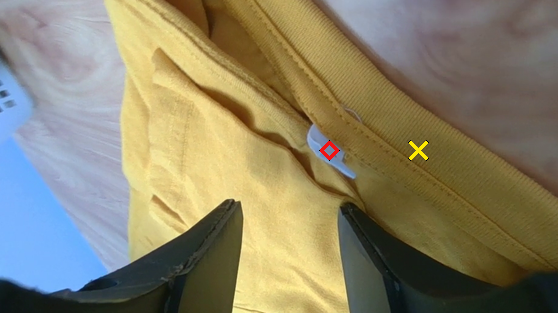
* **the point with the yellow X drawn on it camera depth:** 10.9 centimeters
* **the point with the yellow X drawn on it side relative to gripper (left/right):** Right
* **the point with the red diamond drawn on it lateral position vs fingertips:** 1.3 centimeters right
